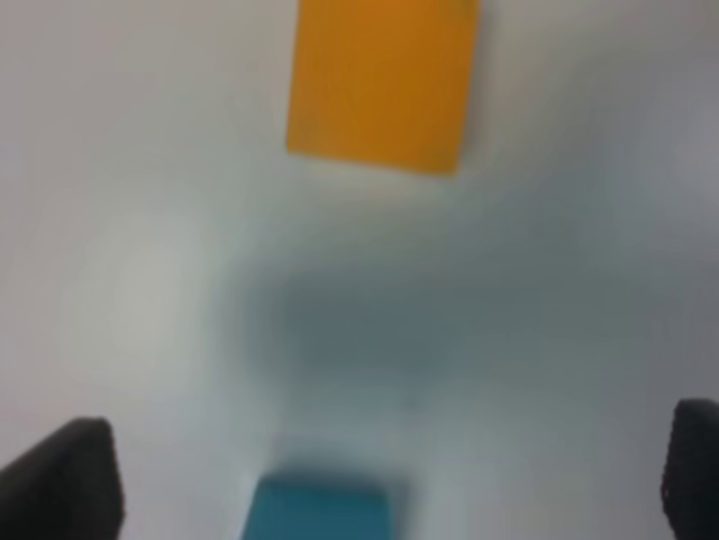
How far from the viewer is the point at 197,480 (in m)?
0.213

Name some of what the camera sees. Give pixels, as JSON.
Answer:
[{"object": "orange cube", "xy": [381, 82]}]

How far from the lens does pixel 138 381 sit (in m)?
0.210

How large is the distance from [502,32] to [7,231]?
0.158 m

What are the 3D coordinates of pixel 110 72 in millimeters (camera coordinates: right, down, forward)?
(-73, -58, 202)

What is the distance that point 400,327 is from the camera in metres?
0.211

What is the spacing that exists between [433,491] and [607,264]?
89 mm

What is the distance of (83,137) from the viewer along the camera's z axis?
0.203 metres

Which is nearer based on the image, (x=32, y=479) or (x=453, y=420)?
(x=32, y=479)

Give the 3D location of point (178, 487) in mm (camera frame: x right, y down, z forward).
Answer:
(-57, 67, 213)

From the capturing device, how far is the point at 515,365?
214 mm

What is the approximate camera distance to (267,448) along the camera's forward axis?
0.698 feet

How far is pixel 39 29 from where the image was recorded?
200mm

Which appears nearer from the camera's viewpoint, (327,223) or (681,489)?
(681,489)

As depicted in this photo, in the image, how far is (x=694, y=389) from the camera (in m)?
0.216

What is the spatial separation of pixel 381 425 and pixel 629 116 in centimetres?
12.1

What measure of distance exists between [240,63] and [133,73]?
3.1 centimetres
